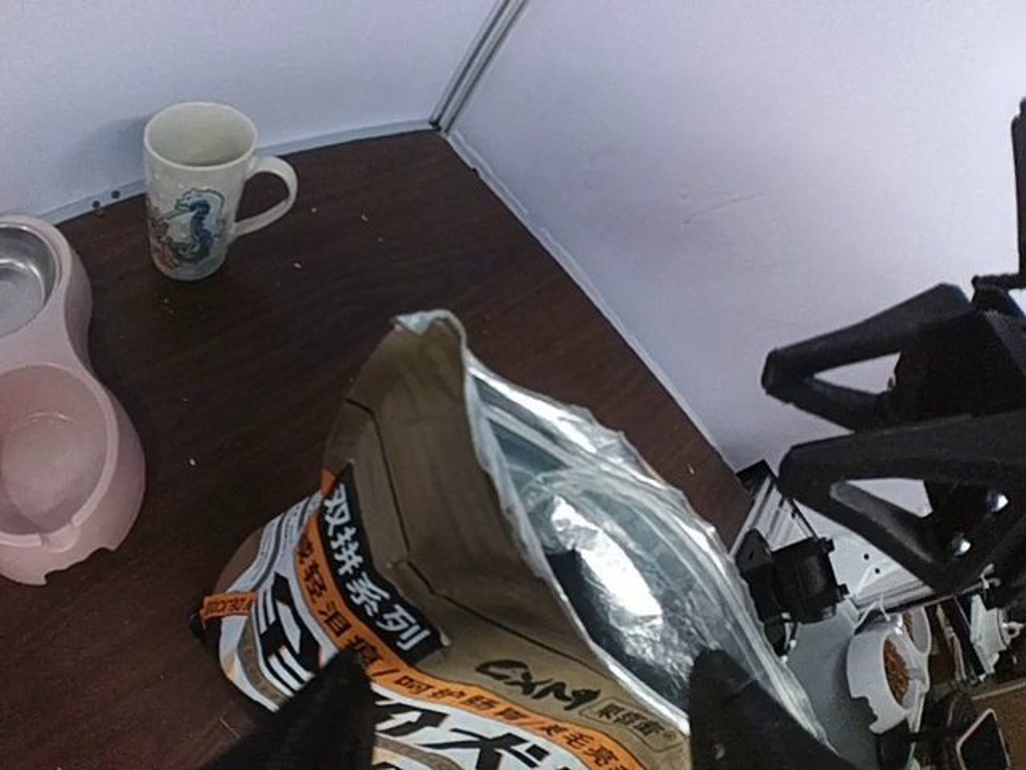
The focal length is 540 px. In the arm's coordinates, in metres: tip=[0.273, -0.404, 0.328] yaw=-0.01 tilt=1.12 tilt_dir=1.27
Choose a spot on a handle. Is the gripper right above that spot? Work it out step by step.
Handle: at (276, 167)
Where the gripper would land: (304, 701)
Offset right in the picture ≈ -0.132 m
Offset up in the picture ≈ 0.356 m
Picture right, in the arm's axes = (cos(yaw), sin(yaw)) = (cos(-0.01), sin(-0.01)) = (1.000, -0.010)
Picture up, in the arm's axes = (-sin(yaw), cos(yaw)) = (0.010, 1.000)
Move = offset right × picture right + offset up × picture up = -0.132 × (1.000, -0.010) + 0.356 × (0.010, 1.000) = (-0.128, 0.357) m
New position = tip + move = (0.273, -0.404) + (-0.128, 0.357) = (0.145, -0.047) m
Distance to move = √((-0.128)² + 0.357²) = 0.379 m
Lined up (within 0.02 m)? 0.379 ≥ 0.02, so no
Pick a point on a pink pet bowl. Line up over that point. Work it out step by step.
Pink pet bowl: at (72, 474)
Where the gripper would land: (304, 701)
Offset right in the picture ≈ -0.205 m
Offset up in the picture ≈ 0.114 m
Picture right, in the arm's axes = (cos(yaw), sin(yaw)) = (cos(-0.01), sin(-0.01)) = (1.000, -0.010)
Picture up, in the arm's axes = (-sin(yaw), cos(yaw)) = (0.010, 1.000)
Move = offset right × picture right + offset up × picture up = -0.205 × (1.000, -0.010) + 0.114 × (0.010, 1.000) = (-0.204, 0.116) m
New position = tip + move = (0.273, -0.404) + (-0.204, 0.116) = (0.069, -0.288) m
Distance to move = √((-0.204)² + 0.116²) = 0.235 m
Already lined up (within 0.02 m)? 0.235 ≥ 0.02, so no
